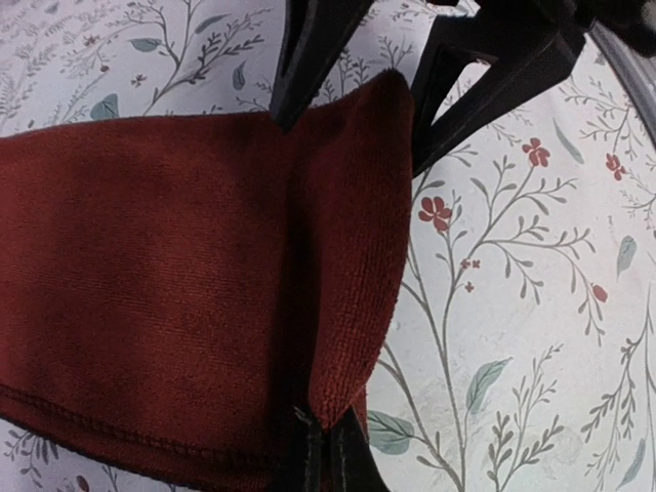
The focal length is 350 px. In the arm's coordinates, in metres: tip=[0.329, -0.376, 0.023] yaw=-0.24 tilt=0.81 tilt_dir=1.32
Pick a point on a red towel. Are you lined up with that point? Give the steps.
Red towel: pixel (201, 267)
Going straight down, the gripper lands at: (325, 410)
Offset right in the picture ~ -0.045 m
Offset up in the picture ~ 0.049 m
Picture right, in the arm's axes = (cos(yaw), sin(yaw)) = (cos(-0.24), sin(-0.24)) = (0.971, -0.238)
Picture up, in the arm's axes = (-sin(yaw), cos(yaw)) = (0.238, 0.971)
Move = offset right * picture right + offset up * picture up = -0.045 * (0.971, -0.238) + 0.049 * (0.238, 0.971) = (-0.032, 0.058) m
Goal = tip + move = (0.329, -0.376) + (-0.032, 0.058) = (0.297, -0.318) m
Length of the move = sqrt((-0.032)**2 + 0.058**2) = 0.066 m
Lined up (within 0.02 m)? 0.066 >= 0.02, so no
